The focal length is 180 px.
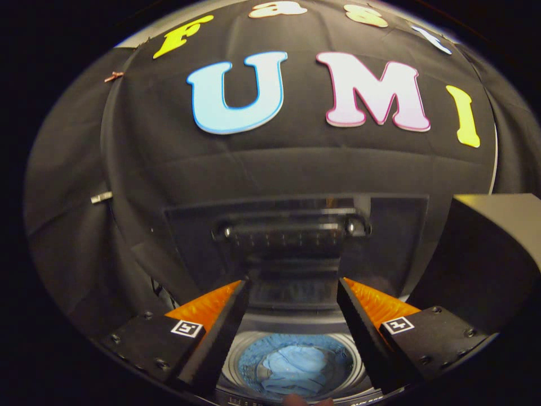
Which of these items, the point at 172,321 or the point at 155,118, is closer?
the point at 172,321

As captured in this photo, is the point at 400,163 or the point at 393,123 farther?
the point at 400,163

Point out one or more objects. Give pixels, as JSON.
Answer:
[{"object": "washing machine", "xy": [294, 344]}, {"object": "dark box", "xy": [491, 248]}]

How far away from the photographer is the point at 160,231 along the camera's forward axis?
2.236 feet

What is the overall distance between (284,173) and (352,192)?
0.700 feet

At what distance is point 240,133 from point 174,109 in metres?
0.286

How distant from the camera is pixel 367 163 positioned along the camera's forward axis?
47.6 cm

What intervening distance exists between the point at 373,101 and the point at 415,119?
0.157 m

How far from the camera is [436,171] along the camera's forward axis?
429 millimetres

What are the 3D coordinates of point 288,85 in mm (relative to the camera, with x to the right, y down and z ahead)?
(39, -388, 430)

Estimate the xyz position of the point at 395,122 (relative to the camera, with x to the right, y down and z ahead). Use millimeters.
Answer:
(363, -288, 412)

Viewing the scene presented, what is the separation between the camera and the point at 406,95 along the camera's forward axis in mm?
362

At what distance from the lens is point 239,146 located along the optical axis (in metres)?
0.515

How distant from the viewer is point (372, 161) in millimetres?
470

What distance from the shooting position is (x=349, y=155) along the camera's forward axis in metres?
0.479

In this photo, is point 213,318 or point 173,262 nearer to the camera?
point 213,318

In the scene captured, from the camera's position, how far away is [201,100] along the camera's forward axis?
1.561 ft

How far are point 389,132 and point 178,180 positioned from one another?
2.299ft
